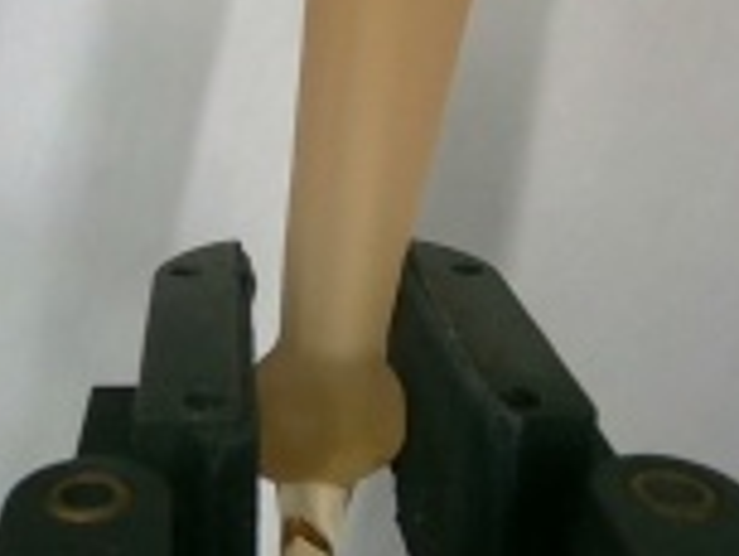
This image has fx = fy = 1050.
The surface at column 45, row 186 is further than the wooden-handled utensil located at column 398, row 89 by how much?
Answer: 0.067 m
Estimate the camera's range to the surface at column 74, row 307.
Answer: 0.148 m
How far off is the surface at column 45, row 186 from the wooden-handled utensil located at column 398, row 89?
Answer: 0.083 m
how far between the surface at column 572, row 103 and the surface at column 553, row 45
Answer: 0.009 m
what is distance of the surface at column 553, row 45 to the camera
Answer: 0.159 m
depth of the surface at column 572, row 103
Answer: 0.158 m
